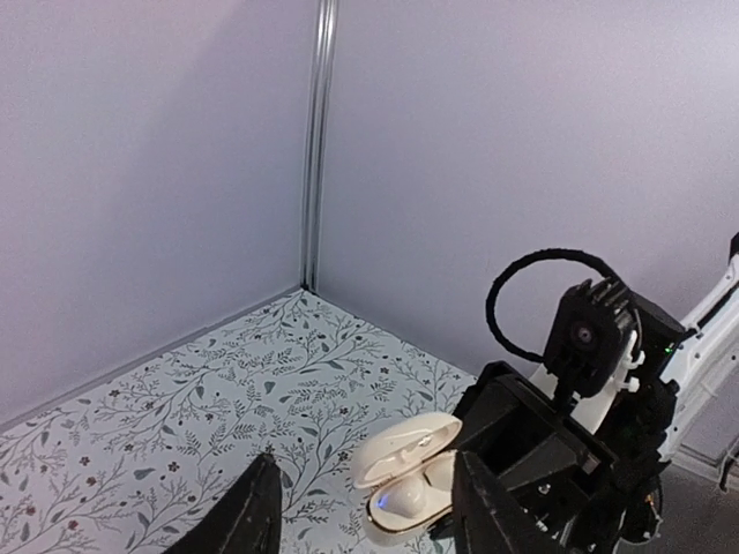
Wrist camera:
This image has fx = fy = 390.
Prompt: The charging case near (401, 458), left of the hand or right of it?
Response: right

Prompt: Is the arm lined up on the earbud near (404, 499), give or take 1.8 cm? Yes or no?
Response: no

Prompt: Teleop check — nudging the hand 4 cm forward, would it still be short of the earbud near (404, 499)? Yes or no?
Response: no

Prompt: Advance the TCP 7 cm along its approach direction: would it remain short of the charging case near (401, 458)? Yes or no?
Response: no

